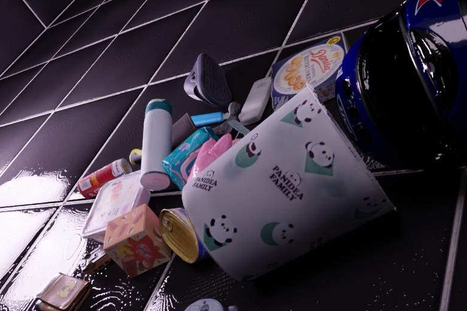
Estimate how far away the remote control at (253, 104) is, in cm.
128.0
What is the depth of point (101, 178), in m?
1.351
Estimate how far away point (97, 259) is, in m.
1.129
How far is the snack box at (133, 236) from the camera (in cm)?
106.1
